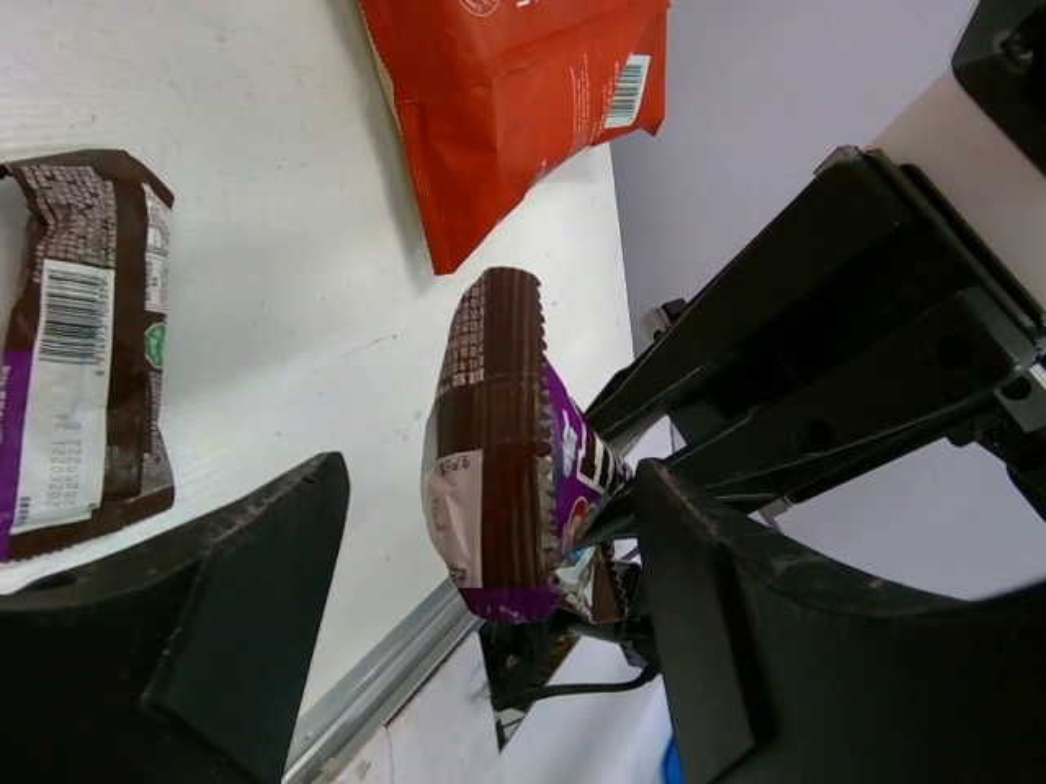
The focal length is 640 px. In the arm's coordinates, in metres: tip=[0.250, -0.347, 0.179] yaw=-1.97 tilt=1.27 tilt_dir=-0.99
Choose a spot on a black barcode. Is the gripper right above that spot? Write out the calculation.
Black barcode: pixel (74, 335)
Spot straight below the gripper: (143, 454)
Error right in the picture ≈ -0.024 m
Error up in the picture ≈ 0.037 m
Picture right, in the arm's axes = (cos(yaw), sin(yaw)) = (cos(-1.97), sin(-1.97)) = (-0.389, -0.921)
Picture up, in the arm's axes = (-sin(yaw), cos(yaw)) = (0.921, -0.389)
Move = error right × picture right + error up × picture up = -0.024 × (-0.389, -0.921) + 0.037 × (0.921, -0.389) = (0.043, 0.008) m
New position = tip + move = (0.250, -0.347) + (0.043, 0.008) = (0.293, -0.339) m
Length of the move = √(0.043² + 0.008²) = 0.044 m
Lined up (within 0.02 m)? 0.044 ≥ 0.02, so no
